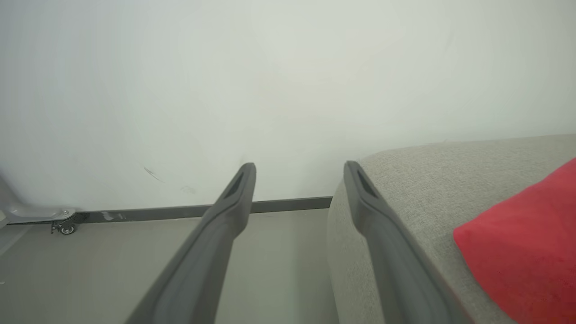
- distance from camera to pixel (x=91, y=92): 55 cm.
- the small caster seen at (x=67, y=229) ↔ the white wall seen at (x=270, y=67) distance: 87 cm.
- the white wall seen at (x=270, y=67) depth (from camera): 54 cm.
